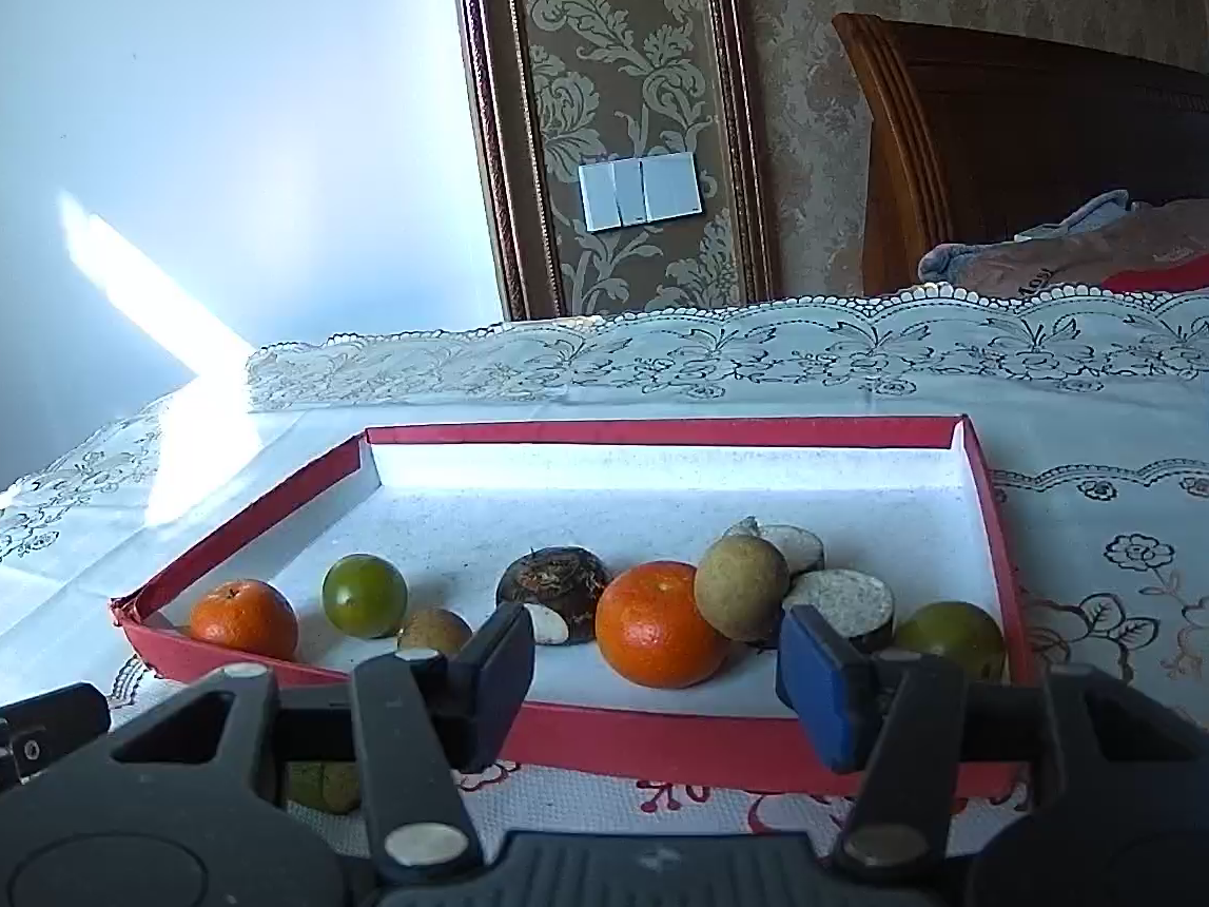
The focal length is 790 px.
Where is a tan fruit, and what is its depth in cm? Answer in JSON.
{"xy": [741, 585], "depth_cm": 21.8}
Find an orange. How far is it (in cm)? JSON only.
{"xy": [654, 637], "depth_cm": 23.1}
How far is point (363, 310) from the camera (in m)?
0.97
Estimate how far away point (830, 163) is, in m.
1.24
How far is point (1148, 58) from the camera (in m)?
1.70
